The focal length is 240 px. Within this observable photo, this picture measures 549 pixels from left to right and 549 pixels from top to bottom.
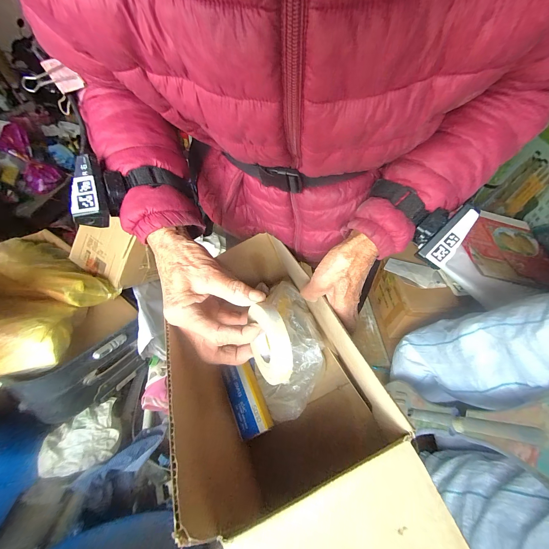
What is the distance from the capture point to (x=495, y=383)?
62.0cm

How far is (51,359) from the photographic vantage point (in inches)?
26.85

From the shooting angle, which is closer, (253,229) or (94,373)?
(253,229)

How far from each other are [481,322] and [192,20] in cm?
79.9

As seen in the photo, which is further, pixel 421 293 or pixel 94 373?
pixel 421 293

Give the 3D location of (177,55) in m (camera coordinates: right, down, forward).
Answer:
(-0.060, -0.134, 0.148)

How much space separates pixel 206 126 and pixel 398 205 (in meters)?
0.21

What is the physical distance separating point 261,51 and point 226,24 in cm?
2.0

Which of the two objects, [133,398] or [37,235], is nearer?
[133,398]

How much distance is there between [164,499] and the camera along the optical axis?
2.486ft

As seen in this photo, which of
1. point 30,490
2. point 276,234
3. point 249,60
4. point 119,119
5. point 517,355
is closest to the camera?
point 249,60

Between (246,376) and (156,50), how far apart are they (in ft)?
1.17

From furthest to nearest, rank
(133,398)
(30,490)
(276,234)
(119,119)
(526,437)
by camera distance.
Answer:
(133,398)
(30,490)
(526,437)
(276,234)
(119,119)

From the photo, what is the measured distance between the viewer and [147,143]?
265mm

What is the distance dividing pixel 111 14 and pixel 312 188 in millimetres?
228

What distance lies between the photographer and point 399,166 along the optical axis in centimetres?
27.0

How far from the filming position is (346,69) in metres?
0.13

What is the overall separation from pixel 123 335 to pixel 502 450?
1085 mm

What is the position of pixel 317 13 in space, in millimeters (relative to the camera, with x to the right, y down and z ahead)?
(21, -129, 120)

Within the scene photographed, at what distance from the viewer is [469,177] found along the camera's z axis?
0.25 metres

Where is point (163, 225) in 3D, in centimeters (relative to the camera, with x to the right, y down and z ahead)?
(-11.5, -5.0, 24.9)

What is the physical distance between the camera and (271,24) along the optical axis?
124 millimetres

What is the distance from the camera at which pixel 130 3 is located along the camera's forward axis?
13.4cm
